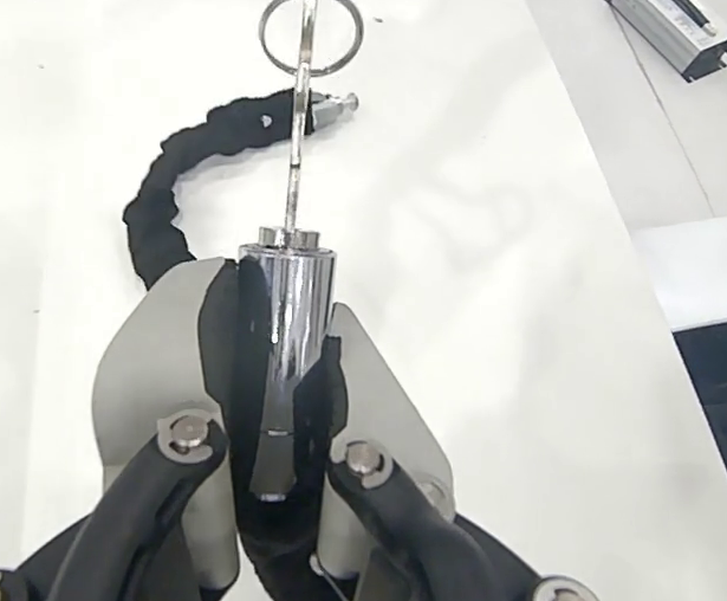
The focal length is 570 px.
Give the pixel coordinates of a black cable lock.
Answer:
(169,176)

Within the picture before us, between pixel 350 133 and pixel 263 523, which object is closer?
pixel 263 523

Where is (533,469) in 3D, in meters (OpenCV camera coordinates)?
(0.081, 0.081, 0.281)

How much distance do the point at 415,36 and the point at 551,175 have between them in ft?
0.444

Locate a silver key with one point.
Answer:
(296, 133)

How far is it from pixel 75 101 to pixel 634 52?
1359 millimetres

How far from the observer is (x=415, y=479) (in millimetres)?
87

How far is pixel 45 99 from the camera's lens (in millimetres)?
328

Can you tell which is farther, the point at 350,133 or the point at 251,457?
the point at 350,133

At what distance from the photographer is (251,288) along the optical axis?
0.106m

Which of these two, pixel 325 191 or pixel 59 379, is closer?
pixel 59 379

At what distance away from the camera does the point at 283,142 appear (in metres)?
0.342

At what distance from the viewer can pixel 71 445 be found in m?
0.246

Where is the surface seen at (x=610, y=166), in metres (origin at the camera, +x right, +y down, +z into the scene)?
(0.487, -0.266, 1.198)

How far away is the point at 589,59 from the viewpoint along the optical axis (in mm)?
1323

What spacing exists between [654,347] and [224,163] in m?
0.258

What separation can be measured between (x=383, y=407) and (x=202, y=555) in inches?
1.50

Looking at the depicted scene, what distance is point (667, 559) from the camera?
27.4 centimetres

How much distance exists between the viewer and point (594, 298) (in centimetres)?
32.9

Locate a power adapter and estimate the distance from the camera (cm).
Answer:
(670, 25), 130.7 cm
